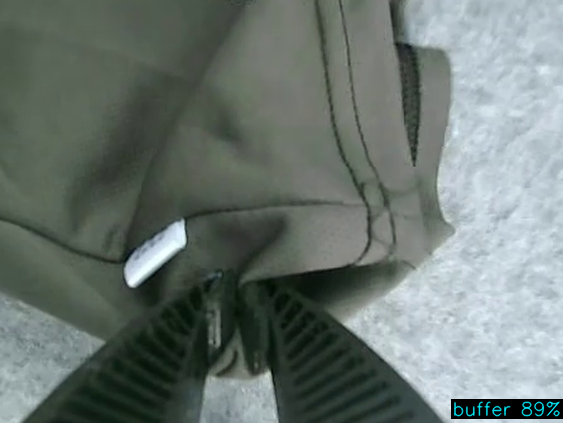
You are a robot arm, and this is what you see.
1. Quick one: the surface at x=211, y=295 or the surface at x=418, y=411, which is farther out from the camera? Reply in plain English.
Farther: the surface at x=211, y=295
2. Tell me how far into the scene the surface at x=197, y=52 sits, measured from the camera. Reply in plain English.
7.0 in.
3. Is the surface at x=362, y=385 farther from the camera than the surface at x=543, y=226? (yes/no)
no
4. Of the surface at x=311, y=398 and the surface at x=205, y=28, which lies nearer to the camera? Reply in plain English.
The surface at x=311, y=398 is in front.
